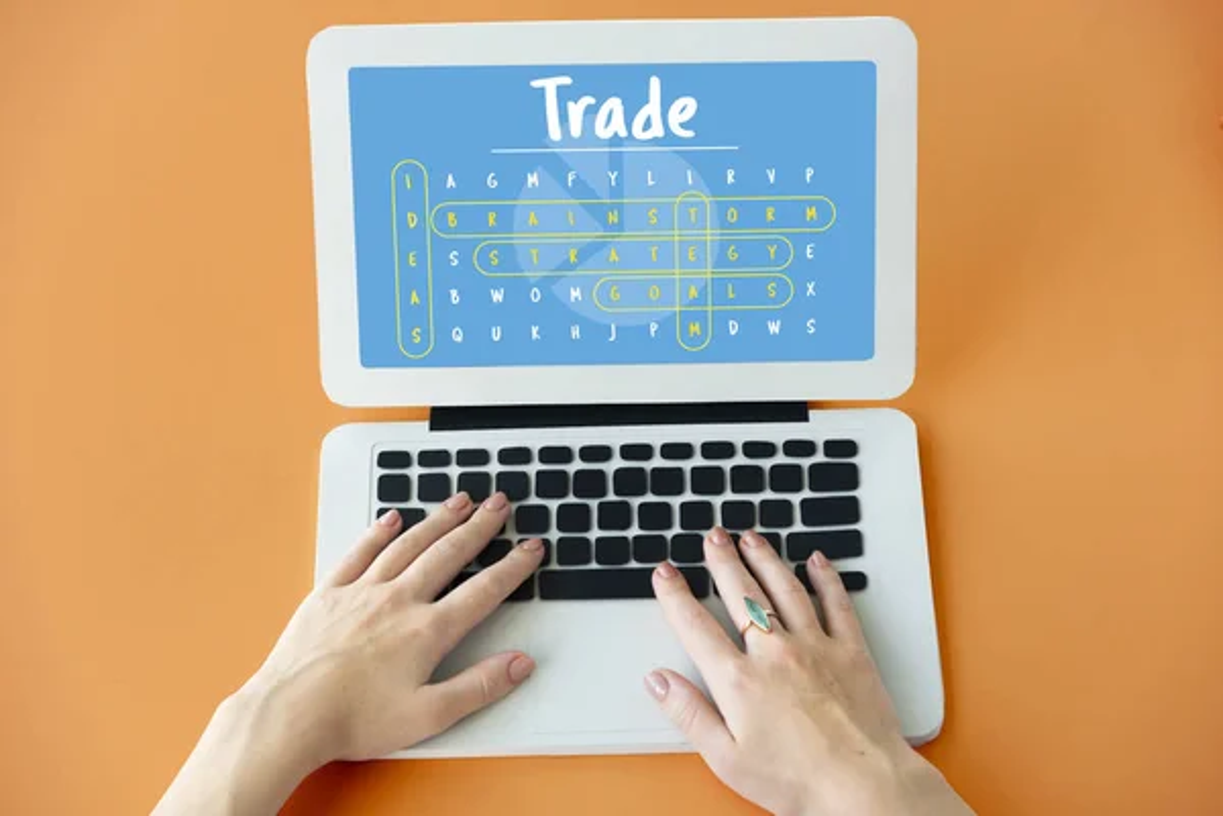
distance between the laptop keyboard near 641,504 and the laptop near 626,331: 91 millimeters
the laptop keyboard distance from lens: 720 millimeters
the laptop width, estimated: 321 millimeters
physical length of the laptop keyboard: 252 millimeters
